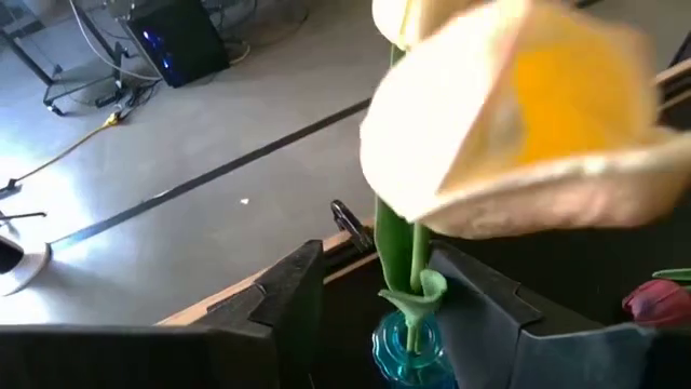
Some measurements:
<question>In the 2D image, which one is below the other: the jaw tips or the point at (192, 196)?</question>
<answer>the jaw tips</answer>
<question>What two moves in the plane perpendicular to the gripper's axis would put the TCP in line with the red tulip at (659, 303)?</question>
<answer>9.6 in right and 4.8 in down</answer>
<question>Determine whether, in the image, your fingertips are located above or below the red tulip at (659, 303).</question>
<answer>above</answer>
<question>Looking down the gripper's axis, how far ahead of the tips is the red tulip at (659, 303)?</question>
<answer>5.5 in</answer>
